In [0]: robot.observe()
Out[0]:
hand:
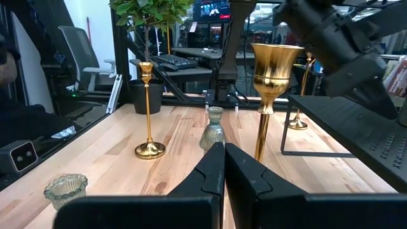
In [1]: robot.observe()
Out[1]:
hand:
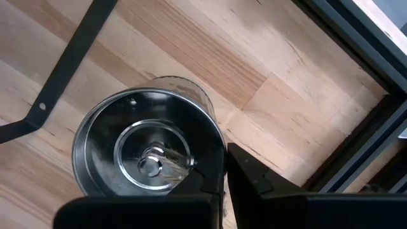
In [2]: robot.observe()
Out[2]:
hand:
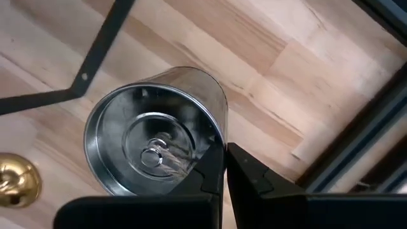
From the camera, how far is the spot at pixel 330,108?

Approximately 8.3 in

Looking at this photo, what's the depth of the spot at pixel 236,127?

Approximately 8.5 in

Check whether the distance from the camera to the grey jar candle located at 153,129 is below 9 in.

Yes

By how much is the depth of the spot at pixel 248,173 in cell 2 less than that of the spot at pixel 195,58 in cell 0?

51.4 in

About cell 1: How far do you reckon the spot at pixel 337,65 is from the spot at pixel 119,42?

Approximately 7.0 in

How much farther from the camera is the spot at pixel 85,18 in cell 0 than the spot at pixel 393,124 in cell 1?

105.8 in

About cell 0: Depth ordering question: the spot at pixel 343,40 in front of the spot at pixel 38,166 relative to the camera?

Yes

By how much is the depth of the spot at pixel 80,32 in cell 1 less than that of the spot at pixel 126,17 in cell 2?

1.6 in

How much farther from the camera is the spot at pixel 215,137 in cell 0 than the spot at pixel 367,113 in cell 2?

11.1 in

